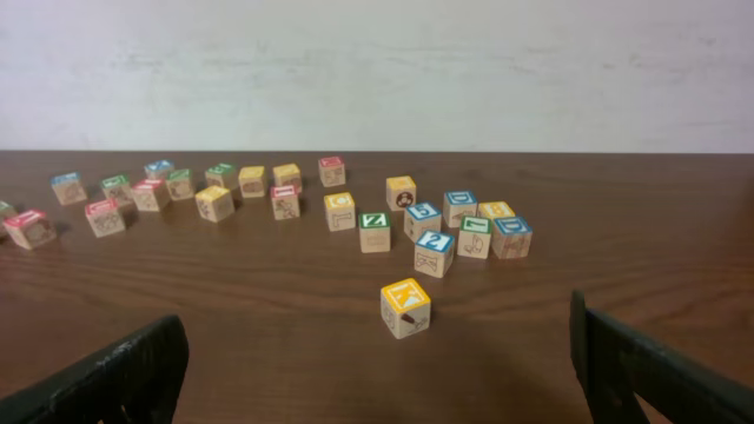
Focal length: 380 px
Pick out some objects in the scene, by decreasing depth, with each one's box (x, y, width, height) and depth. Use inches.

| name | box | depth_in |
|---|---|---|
| wooden alphabet block | [145, 160, 29, 20] | 20.1 |
| wooden alphabet block | [319, 157, 27, 30] | 19.9 |
| wooden alphabet block | [273, 164, 30, 30] | 19.2 |
| wooden alphabet block | [51, 172, 36, 34] | 19.2 |
| wooden alphabet block | [167, 168, 29, 32] | 19.1 |
| wooden alphabet block | [239, 166, 28, 32] | 19.1 |
| wooden alphabet block | [132, 179, 39, 33] | 18.1 |
| wooden alphabet block | [386, 175, 31, 37] | 17.7 |
| wooden alphabet block | [271, 185, 29, 35] | 17.3 |
| wooden alphabet block | [196, 186, 38, 37] | 17.2 |
| wooden alphabet block | [85, 199, 41, 39] | 16.6 |
| wooden alphabet block | [324, 192, 32, 40] | 16.4 |
| wooden alphabet block | [443, 191, 34, 37] | 16.4 |
| wooden alphabet block | [4, 210, 53, 40] | 16.1 |
| wooden alphabet block | [404, 203, 38, 40] | 15.5 |
| wooden alphabet block | [359, 213, 32, 40] | 14.9 |
| wooden alphabet block | [457, 216, 35, 43] | 14.6 |
| wooden alphabet block | [491, 217, 42, 42] | 14.5 |
| wooden alphabet block | [415, 230, 40, 48] | 13.6 |
| wooden alphabet block | [381, 278, 50, 61] | 11.3 |

